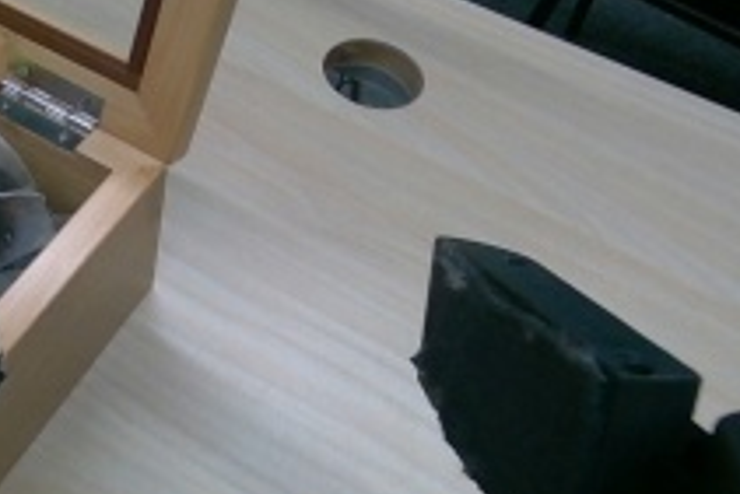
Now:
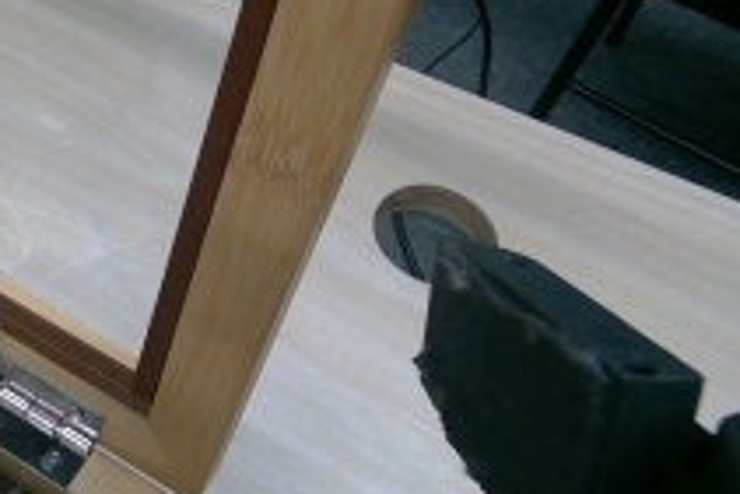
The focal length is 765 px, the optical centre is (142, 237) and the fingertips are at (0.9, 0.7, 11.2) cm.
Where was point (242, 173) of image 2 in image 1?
out of view
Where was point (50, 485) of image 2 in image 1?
[60, 151]
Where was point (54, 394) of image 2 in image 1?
[67, 86]
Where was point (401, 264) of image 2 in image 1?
[345, 96]
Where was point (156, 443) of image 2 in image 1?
[142, 111]
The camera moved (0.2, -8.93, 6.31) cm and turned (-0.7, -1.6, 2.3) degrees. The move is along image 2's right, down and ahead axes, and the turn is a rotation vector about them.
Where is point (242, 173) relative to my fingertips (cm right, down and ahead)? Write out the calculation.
Same point in image 1: out of view, so can't triangulate
Depth: about 13.1 cm
Right of the camera = (x - centre x) * depth / focal length = (242 - 142) * 13.1 / 765 = 1.7 cm
Down from the camera = (y - centre y) * depth / focal length = (173 - 237) * 13.1 / 765 = -1.1 cm
From the fingertips = (right, down, depth) - fingertips = (1.7, -1.1, 13.1) - (0.9, 0.7, 11.2) = (0.8, -1.8, 1.9) cm
Would closing now pinch that exact spot? no
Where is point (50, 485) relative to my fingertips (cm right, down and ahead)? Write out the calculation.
Same point in image 1: (60, 151)
Lens distortion: small
With the camera's turn undone = (60, 151) rotated by (0.7, 1.6, -2.3) degrees = (78, 145)
Shift in y = 145 - 485 = -340 px
Pixels from centre = 145 - 237 = -92 px
Depth = (focal length * move down - pixels from centre * move ahead) / shift = (765 * (-8.93) - (-92) * 6.31) / (-340) = (-6831.45 - (-580.52)) / (-340) = -6250.93 / (-340) = 18.4 cm
Right of the camera = (x - centre x) * depth / focal length = (50 - 142) * 18.4 / 765 = -2.2 cm
Down from the camera = (y - centre y) * depth / focal length = (485 - 237) * 18.4 / 765 = 6.0 cm
From the fingertips = (right, down, depth) - fingertips = (-2.2, 6.0, 18.4) - (0.9, 0.7, 11.2) = (-3.1, 5.3, 7.2) cm
Would closing now pinch that exact spot? no
